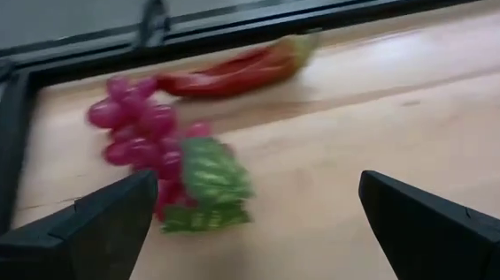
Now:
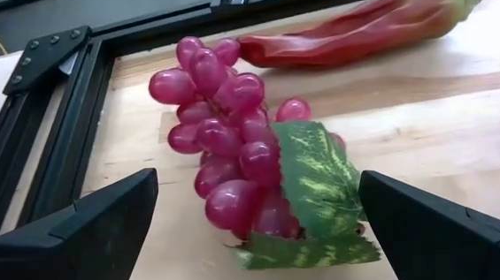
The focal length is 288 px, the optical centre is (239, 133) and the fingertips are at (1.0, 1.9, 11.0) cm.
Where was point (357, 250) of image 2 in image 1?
[233, 213]
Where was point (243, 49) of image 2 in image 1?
[159, 84]
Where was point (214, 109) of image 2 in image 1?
[138, 131]
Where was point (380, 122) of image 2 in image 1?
[260, 134]
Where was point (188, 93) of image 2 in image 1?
[118, 120]
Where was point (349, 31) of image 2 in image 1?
[236, 71]
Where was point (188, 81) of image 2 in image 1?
[117, 111]
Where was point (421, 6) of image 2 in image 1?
[280, 56]
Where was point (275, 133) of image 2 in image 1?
[184, 147]
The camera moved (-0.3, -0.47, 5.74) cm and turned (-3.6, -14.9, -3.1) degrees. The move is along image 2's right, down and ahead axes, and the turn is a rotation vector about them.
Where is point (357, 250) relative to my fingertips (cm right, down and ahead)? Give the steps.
Match in image 1: (233, 213)
Lens distortion: small
With the camera's turn undone = (233, 213) rotated by (3.6, 14.9, 3.1) degrees = (305, 197)
Parallax in y = 197 − 250 = -53 px
Pixels from centre = 197 − 133 = 64 px
Depth = (focal length × move down − pixels from centre × move ahead) ÷ parallax = (288 × (-0.47) − 64 × 5.74) ÷ (-53) = (-135.36 − 367.36) ÷ (-53) = -502.72 ÷ (-53) = 9.5 cm
Right of the camera = (x − centre x) × depth ÷ focal length = (357 − 239) × 9.5 ÷ 288 = 3.9 cm
Down from the camera = (y − centre y) × depth ÷ focal length = (250 − 133) × 9.5 ÷ 288 = 3.9 cm
Offset = (right, down, depth) − fingertips = (3.9, 3.9, 9.5) − (1.0, 1.9, 11.0) = (2.9, 2.0, -1.5) cm
Is that point where the fingertips would close? maybe
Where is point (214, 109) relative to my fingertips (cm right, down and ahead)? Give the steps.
Match in image 1: (138, 131)
Lens distortion: small
With the camera's turn undone = (138, 131) rotated by (3.6, 14.9, 3.1) degrees = (217, 110)
Parallax in x = 217 − 214 = 3 px, too small to triangulate
Estimated depth ≈ 14.3 cm
Right of the camera = (x − centre x) × depth ÷ focal length = (214 − 239) × 14.3 ÷ 288 = -1.2 cm
Down from the camera = (y − centre y) × depth ÷ focal length = (109 − 133) × 14.3 ÷ 288 = -1.2 cm
Offset = (right, down, depth) − fingertips = (-1.2, -1.2, 14.3) − (1.0, 1.9, 11.0) = (-2.2, -3.1, 3.3) cm
Is that point where the fingertips would close? no
